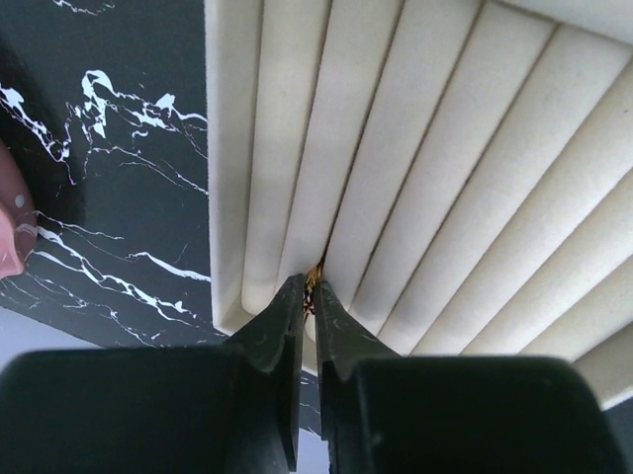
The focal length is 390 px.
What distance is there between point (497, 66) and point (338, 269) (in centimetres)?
8.2

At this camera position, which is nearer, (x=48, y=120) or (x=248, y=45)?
(x=248, y=45)

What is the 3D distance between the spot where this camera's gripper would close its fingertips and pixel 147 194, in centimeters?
9.2

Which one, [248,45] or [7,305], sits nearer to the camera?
[248,45]

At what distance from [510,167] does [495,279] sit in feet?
0.126

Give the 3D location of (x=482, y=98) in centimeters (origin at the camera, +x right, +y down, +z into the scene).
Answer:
(3.7, -3.2, 8.6)

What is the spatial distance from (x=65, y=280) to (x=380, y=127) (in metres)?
0.273

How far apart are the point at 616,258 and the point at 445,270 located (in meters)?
0.044

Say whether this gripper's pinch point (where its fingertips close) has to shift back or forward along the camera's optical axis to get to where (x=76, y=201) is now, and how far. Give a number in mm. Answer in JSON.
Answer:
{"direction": "forward", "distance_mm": 55}

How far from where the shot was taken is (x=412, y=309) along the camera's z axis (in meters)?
0.139

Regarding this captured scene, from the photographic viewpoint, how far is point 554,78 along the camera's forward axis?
78 millimetres

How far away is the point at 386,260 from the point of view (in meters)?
0.129

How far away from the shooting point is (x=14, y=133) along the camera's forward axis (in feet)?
0.611

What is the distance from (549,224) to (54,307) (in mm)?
365

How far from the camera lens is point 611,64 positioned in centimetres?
7.3

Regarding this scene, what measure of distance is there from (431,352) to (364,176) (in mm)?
80

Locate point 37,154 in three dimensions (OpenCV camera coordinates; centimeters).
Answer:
(-14.0, -4.3, 19.0)

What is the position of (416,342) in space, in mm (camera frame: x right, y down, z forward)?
(39, 40, 150)

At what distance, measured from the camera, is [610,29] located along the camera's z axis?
0.228 ft

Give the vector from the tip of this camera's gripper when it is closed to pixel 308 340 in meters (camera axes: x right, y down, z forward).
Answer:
(-0.001, 0.008, -0.045)

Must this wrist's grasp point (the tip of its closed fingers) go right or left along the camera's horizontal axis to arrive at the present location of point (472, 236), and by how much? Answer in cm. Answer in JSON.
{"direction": "right", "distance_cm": 4.6}

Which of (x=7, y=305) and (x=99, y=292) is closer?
(x=99, y=292)

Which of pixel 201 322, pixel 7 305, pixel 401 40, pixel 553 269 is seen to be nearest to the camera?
pixel 401 40

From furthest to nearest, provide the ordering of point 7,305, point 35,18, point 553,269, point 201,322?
1. point 7,305
2. point 201,322
3. point 35,18
4. point 553,269

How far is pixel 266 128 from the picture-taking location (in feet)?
0.376

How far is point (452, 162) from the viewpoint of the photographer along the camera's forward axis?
9.9cm

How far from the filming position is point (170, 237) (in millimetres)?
193
